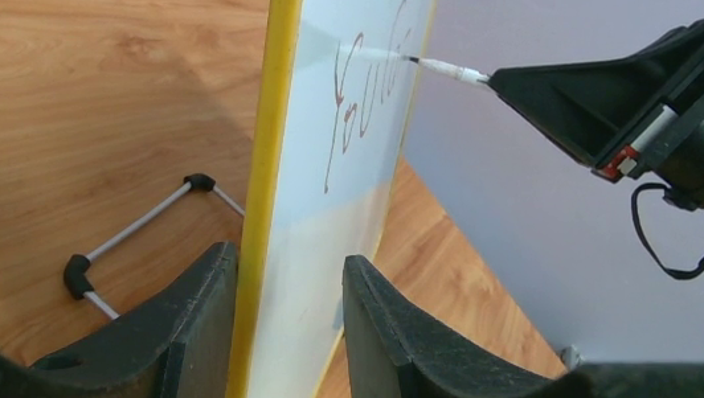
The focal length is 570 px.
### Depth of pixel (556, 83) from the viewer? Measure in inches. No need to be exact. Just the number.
14

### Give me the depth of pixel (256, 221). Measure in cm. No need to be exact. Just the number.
14

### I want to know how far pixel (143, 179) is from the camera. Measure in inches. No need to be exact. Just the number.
15

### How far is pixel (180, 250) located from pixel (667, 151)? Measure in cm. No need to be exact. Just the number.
29

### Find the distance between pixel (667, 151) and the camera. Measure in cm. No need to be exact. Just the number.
33

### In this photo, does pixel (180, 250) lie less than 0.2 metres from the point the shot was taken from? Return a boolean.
False

